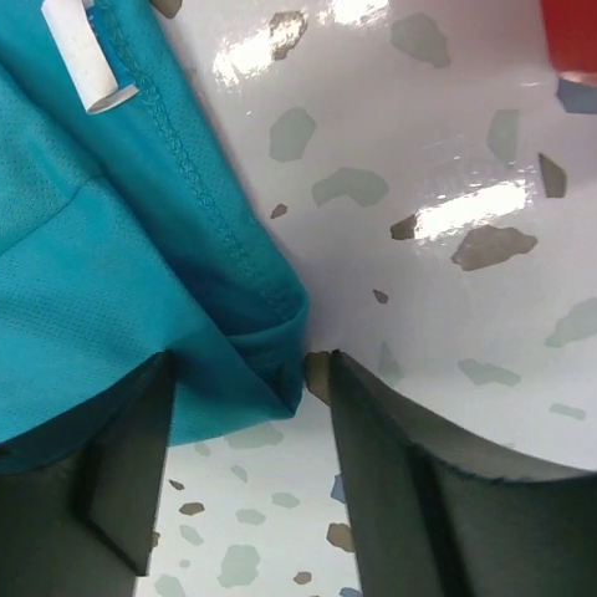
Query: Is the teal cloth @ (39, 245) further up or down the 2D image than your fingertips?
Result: up
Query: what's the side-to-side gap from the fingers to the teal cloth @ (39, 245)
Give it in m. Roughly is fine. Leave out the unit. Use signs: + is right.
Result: -0.06
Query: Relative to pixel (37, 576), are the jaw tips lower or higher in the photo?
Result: higher
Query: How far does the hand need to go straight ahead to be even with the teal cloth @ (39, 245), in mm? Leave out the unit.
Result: 21
